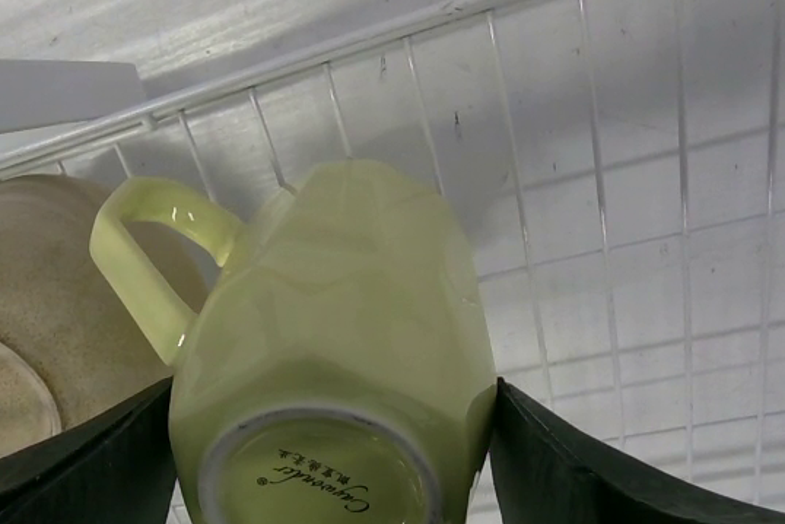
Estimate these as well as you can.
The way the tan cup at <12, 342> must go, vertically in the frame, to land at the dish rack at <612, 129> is up.
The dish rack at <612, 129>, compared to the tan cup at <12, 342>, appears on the right side in the image.
